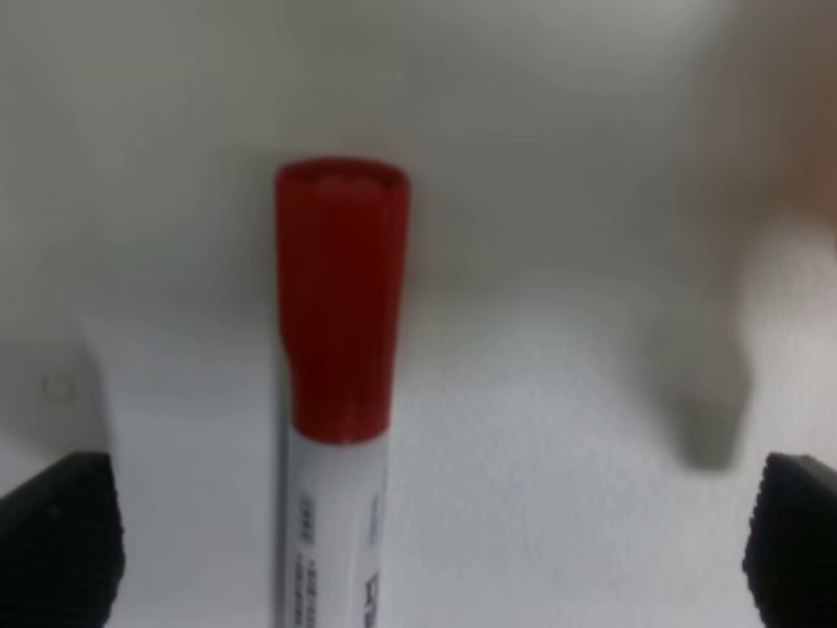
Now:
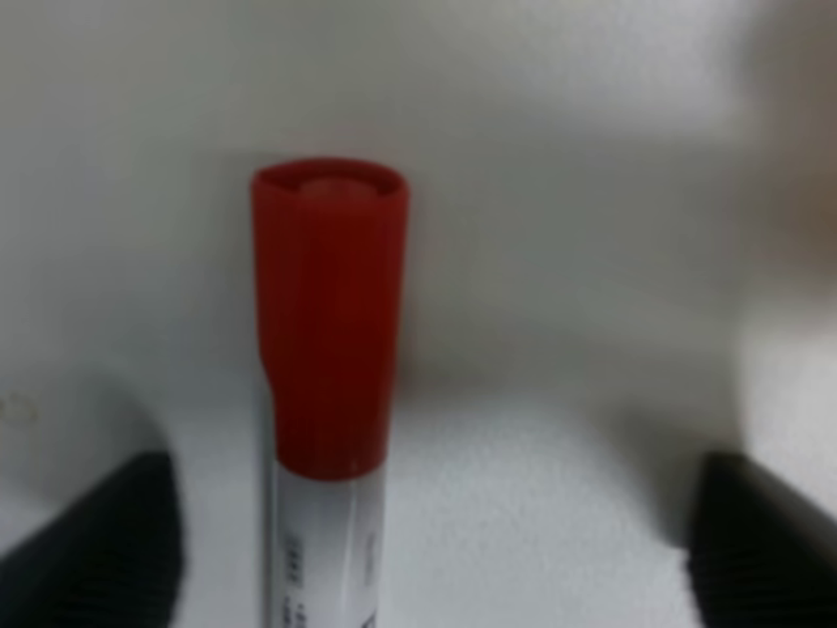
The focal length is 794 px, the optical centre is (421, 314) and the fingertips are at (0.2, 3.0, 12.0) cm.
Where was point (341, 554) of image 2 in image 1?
[349, 513]
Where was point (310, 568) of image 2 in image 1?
[321, 526]
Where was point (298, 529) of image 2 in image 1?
[311, 489]
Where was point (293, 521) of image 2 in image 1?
[307, 482]
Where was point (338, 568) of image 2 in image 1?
[345, 527]
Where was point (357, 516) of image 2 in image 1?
[363, 478]
